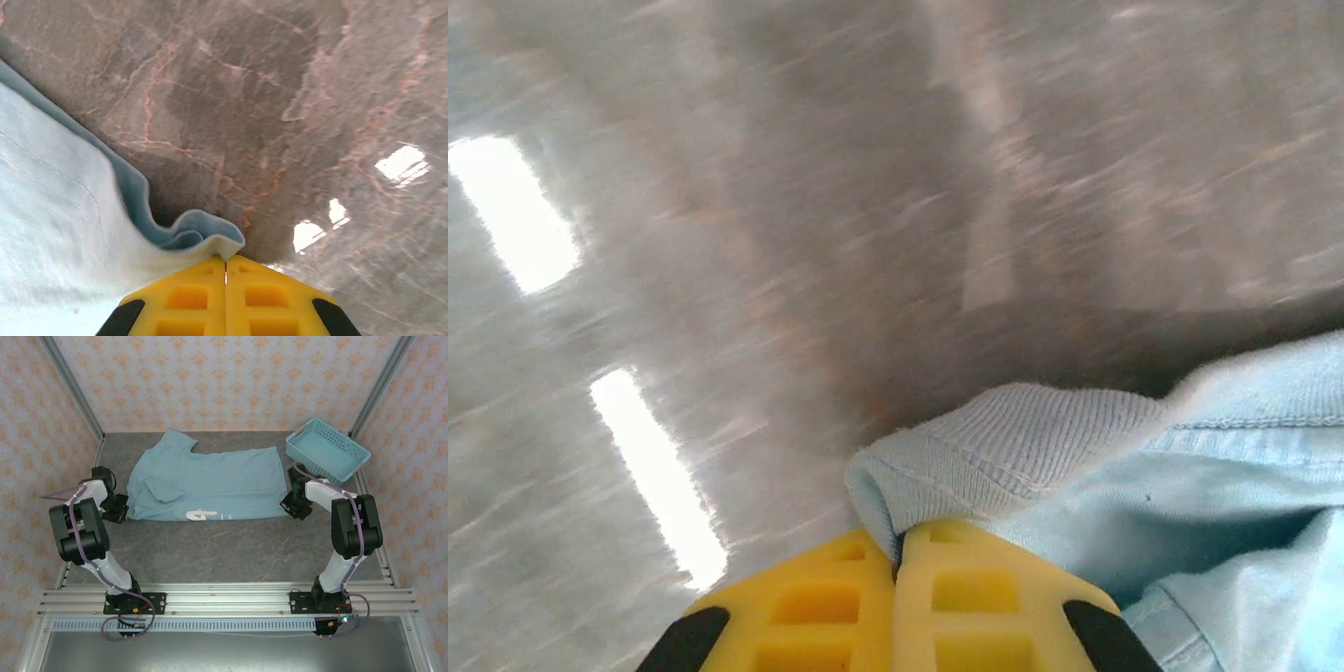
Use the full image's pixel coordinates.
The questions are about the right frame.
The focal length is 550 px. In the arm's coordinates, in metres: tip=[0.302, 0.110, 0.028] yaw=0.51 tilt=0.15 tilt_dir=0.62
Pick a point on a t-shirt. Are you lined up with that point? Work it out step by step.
T-shirt: pixel (1036, 448)
Where the gripper would land: (884, 478)
Gap right in the picture ≈ 0.022 m
Gap up in the picture ≈ 0.017 m
Picture right, in the arm's axes = (cos(yaw), sin(yaw)) = (cos(0.51), sin(0.51)) = (0.873, 0.488)
Picture up, in the arm's axes = (-sin(yaw), cos(yaw)) = (-0.488, 0.873)
Move = gap right × picture right + gap up × picture up = 0.022 × (0.873, 0.488) + 0.017 × (-0.488, 0.873) = (0.011, 0.026) m
Target = tip + move = (0.302, 0.110) + (0.011, 0.026) = (0.313, 0.136) m
Distance to move = √(0.011² + 0.026²) = 0.028 m
Lined up (within 0.02 m)? 0.028 ≥ 0.02, so no
